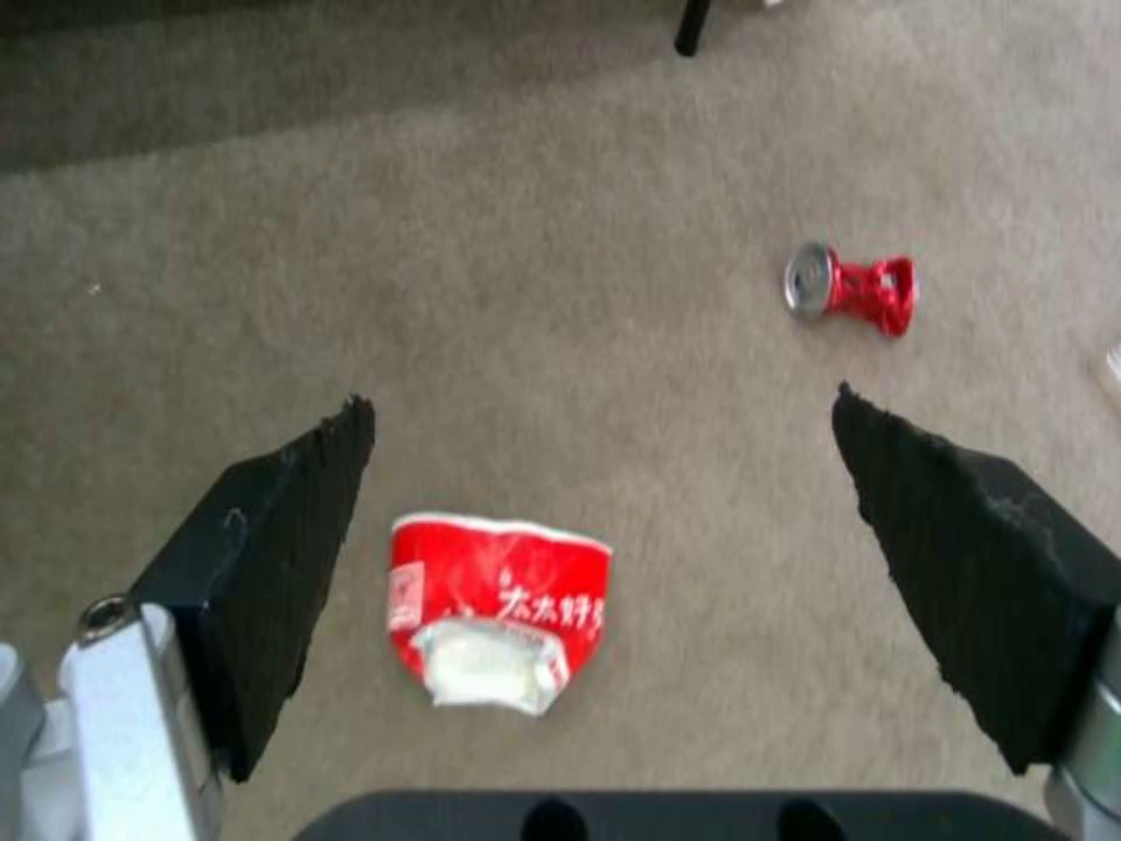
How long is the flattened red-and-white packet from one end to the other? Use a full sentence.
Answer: In the real world, the longest dimension of the flattened red-and-white packet is about 144 mm.
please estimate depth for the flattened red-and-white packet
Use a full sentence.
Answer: The z-distance from the camera to the flattened red-and-white packet is 373 mm.
